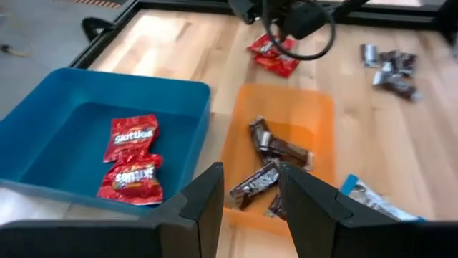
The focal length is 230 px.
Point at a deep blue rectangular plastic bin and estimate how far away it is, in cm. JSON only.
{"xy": [54, 129], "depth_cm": 36.0}
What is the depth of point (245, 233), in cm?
27.0
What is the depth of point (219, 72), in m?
0.45
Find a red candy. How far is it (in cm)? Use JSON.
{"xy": [131, 186], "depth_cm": 29.1}
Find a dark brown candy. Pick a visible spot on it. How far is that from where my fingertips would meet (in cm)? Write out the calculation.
Where the fingertips would meet: pixel (252, 171), depth ≈ 11.0 cm
Dark brown candy: pixel (262, 180), depth ≈ 29.3 cm
Forward = object depth − fingertip depth = 29.3 − 11.0 = 18.3 cm
Right of the fingertips ≈ 3.0 cm
Down from the fingertips ≈ 4.3 cm
Total distance = √(forward² + right² + down²) = √(18.3² + 3.0² + 4.3²) = 19.0 cm
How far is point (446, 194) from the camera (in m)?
0.29
